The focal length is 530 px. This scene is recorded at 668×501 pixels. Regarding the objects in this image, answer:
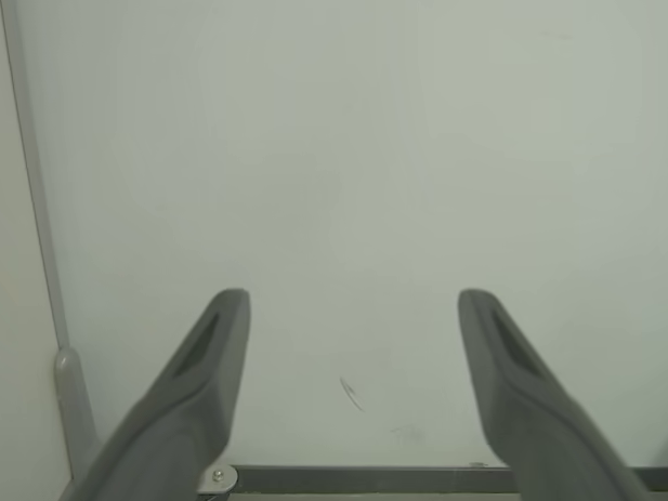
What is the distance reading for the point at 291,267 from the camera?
617 mm

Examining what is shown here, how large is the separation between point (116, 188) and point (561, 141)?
1.578ft

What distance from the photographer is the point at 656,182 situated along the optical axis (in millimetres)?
570

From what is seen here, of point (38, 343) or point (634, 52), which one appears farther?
point (38, 343)

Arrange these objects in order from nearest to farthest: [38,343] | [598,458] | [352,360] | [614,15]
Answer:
1. [598,458]
2. [614,15]
3. [38,343]
4. [352,360]

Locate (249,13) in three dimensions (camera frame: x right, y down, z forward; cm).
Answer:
(-8.1, -22.9, 50.5)

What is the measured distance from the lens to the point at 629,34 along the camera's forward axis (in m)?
0.51

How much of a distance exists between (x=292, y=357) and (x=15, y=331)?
29.9 cm

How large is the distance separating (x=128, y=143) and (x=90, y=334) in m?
0.24

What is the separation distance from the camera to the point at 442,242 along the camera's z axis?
1.981 feet

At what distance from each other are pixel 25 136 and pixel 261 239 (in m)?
0.26

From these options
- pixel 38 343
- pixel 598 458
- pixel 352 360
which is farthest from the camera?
pixel 352 360

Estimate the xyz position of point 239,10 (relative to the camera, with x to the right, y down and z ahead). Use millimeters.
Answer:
(-90, -231, 503)

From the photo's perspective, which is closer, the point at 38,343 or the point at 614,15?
the point at 614,15

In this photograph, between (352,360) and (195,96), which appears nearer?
(195,96)

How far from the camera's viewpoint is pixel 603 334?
25.85 inches

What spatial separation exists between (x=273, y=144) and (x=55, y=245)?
0.27 meters

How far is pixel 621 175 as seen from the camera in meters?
0.57

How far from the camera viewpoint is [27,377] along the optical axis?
563 millimetres

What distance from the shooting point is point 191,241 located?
1.975ft

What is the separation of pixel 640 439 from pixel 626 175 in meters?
0.41

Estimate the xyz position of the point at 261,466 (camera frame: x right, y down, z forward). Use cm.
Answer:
(-9.7, 29.7, 73.9)

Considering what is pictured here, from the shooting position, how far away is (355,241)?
1.978 ft
